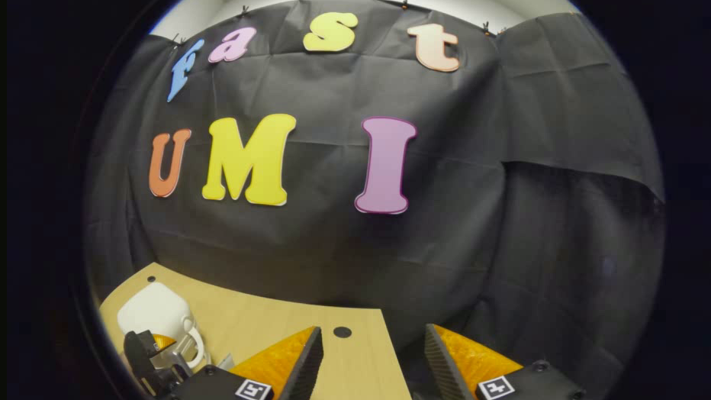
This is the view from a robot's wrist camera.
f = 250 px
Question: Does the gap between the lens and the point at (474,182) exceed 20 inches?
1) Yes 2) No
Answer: 1) Yes

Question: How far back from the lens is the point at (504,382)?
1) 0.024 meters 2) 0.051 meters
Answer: 2) 0.051 meters

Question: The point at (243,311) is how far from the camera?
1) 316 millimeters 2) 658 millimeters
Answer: 2) 658 millimeters

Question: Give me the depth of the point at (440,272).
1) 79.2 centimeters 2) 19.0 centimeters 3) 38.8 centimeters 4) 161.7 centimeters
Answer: 1) 79.2 centimeters

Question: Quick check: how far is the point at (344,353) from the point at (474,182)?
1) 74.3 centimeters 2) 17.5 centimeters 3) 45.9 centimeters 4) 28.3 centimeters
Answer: 1) 74.3 centimeters

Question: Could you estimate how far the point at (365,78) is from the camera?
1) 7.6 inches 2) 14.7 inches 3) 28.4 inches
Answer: 3) 28.4 inches

